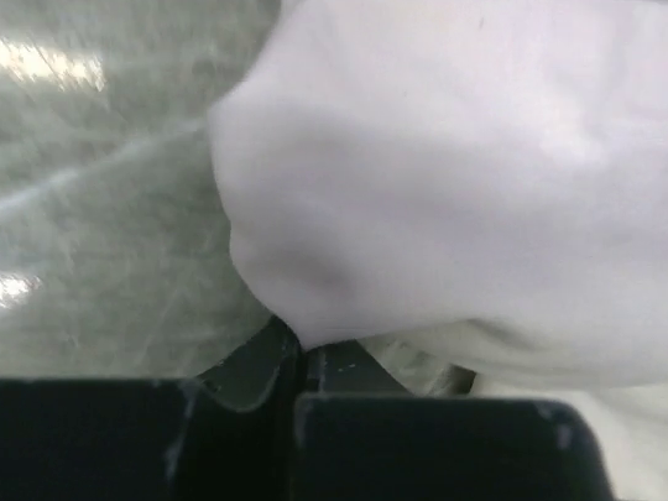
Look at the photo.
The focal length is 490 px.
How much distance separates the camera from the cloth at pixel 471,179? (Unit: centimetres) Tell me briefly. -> Approximately 16.9 centimeters.
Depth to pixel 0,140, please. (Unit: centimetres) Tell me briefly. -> 13.3 centimeters, roughly.
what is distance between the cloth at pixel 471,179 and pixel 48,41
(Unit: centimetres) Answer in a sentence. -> It's about 13.7 centimeters.
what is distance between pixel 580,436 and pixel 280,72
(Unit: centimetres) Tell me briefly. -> Straight line: 13.9 centimeters.
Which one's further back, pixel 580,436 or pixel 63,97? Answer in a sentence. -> Pixel 63,97, it's more distant.
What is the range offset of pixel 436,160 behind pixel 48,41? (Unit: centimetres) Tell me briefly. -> 3.3 centimeters more distance.
